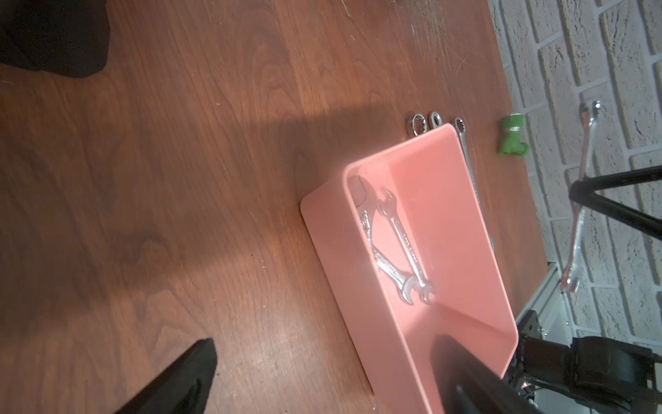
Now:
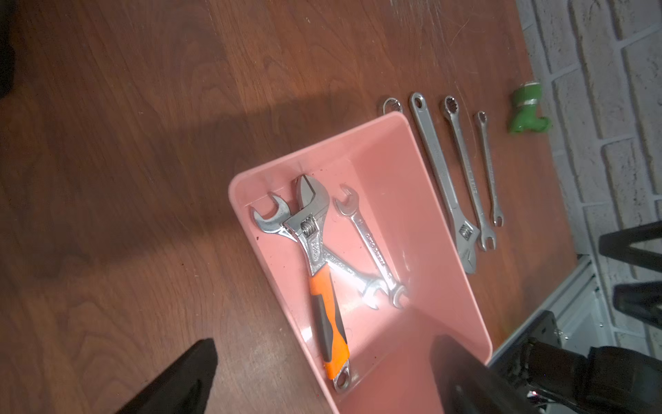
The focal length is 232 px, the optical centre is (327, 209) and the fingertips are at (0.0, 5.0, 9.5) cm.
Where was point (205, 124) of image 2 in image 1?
[272, 120]
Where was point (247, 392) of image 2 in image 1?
[307, 385]
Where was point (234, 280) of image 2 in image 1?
[296, 273]
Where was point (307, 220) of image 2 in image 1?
[362, 217]
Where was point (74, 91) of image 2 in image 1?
[159, 76]
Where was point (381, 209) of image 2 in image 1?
[412, 213]
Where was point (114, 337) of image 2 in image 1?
[189, 327]
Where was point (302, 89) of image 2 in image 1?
[349, 98]
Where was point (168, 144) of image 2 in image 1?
[241, 136]
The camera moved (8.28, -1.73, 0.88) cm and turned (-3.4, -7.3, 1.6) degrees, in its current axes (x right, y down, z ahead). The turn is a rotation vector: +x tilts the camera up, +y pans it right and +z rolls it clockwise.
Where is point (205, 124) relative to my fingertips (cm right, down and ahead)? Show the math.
Same point in image 1: (272, 120)
Lens distortion: small
Without the rotation = (272, 120) rotated by (3.4, 7.3, -1.6) degrees = (299, 107)
Shift in x = 299 - 205 = 94 px
Pixels from centre = 299 - 327 = -28 px
Depth = (focal length × move right - pixels from centre × move ahead) / shift = (232 × 8.28 - (-28) × 0.88) / 94 = (1920.96 - (-24.64)) / 94 = 1945.6 / 94 = 20.7 cm
Right of the camera ≈ -10.9 cm
Down from the camera ≈ -7.1 cm
From the fingertips = (right, down, depth) - fingertips = (-10.9, -7.1, 20.7) - (0.0, 5.0, 9.5) = (-10.9, -12.1, 11.2) cm
Would closing now pinch that exact spot? no
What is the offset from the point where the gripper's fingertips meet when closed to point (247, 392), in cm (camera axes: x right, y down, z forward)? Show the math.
Same point in image 1: (307, 385)
Lens distortion: small
Without the rotation = (307, 385) rotated by (3.4, 7.3, -1.6) degrees = (341, 364)
Shift in x = 341 - 247 = 94 px
Pixels from centre = 341 - 327 = 14 px
Depth = (focal length × move right - pixels from centre × move ahead) / shift = (232 × 8.28 - 14 × 0.88) / 94 = (1920.96 - 12.32) / 94 = 1908.64 / 94 = 20.3 cm
Right of the camera ≈ -7.0 cm
Down from the camera ≈ 15.1 cm
From the fingertips = (right, down, depth) - fingertips = (-7.0, 15.1, 20.3) - (0.0, 5.0, 9.5) = (-7.0, 10.1, 10.8) cm
Would closing now pinch that exact spot? no
